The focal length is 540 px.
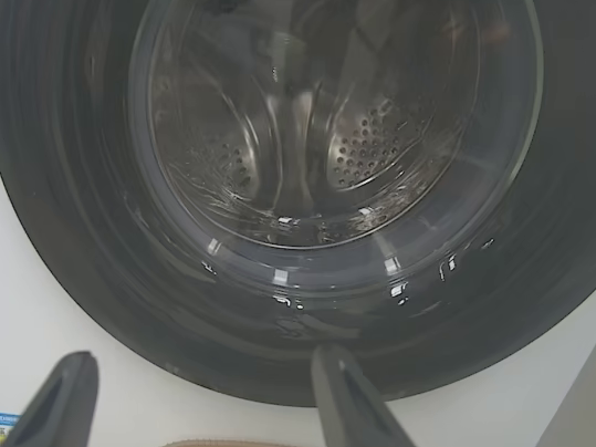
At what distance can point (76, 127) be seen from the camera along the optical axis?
37.8 centimetres

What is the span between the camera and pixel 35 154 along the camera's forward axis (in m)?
0.37

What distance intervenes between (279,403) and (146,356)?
12.3 centimetres

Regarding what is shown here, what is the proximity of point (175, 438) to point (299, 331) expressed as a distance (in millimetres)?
195

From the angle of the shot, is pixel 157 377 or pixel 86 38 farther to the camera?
pixel 157 377

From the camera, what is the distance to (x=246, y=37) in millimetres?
409

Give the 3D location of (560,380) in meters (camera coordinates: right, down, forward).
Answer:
(0.246, 0.149, 0.544)

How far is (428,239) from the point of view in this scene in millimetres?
480

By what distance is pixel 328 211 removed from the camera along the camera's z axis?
482 millimetres

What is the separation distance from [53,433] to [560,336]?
0.52 meters

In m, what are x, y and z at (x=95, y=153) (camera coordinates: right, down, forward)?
(-0.149, -0.052, 0.392)

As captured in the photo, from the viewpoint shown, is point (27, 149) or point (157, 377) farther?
point (157, 377)

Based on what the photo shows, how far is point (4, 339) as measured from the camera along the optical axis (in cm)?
46.1

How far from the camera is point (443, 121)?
0.45 m

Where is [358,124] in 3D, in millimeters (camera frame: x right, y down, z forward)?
(47, -79, 455)

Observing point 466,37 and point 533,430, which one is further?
point 533,430

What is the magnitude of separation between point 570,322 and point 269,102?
32.8 cm

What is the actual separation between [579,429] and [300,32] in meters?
0.75

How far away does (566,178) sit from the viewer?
416mm

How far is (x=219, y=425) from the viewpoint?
53.1 centimetres

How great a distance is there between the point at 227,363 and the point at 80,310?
0.14m
